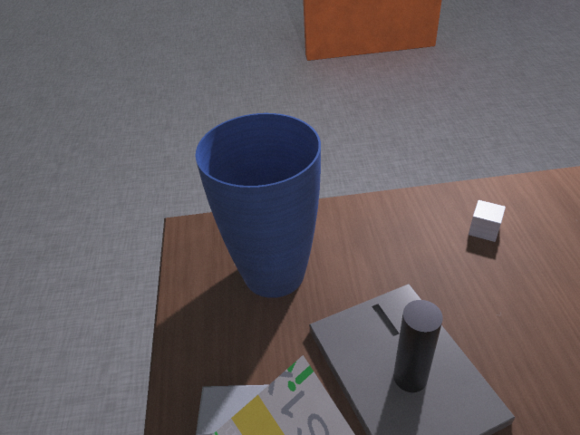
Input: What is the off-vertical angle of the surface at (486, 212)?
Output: Roughly 90°
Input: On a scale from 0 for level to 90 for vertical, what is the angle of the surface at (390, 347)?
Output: Roughly 0°
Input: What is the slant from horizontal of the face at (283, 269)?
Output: Roughly 81°
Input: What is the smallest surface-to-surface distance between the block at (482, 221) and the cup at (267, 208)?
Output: Roughly 11.9 centimetres
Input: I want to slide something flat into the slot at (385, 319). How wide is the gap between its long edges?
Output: Roughly 0.5 centimetres
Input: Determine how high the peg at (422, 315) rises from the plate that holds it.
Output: Roughly 5.9 centimetres
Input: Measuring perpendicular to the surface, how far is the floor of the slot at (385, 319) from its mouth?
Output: Roughly 0.3 centimetres
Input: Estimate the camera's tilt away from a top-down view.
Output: Roughly 47°
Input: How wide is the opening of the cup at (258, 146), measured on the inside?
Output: Roughly 6.8 centimetres
